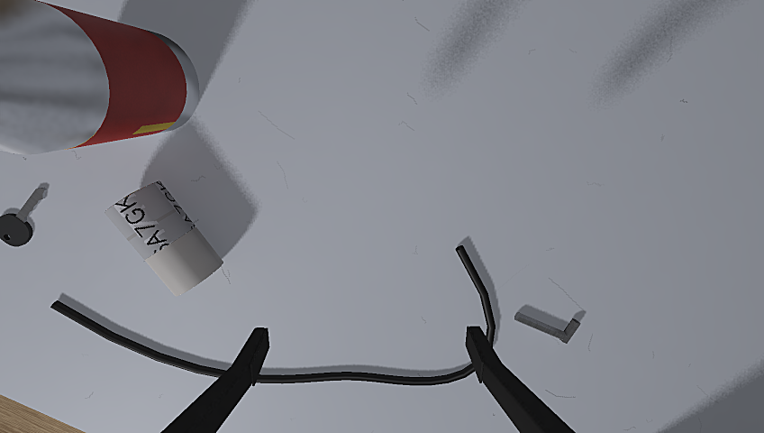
wrist image vertical delta from the gripper's centerline to the spot at (682, 428): Down: 139mm.
the key at (19, 221) lateral offset from the fingertips: Left: 218mm.
Euclidean distance to the hex key at (548, 328) from fingertips: 151mm.
depth reading for the battery: 216mm.
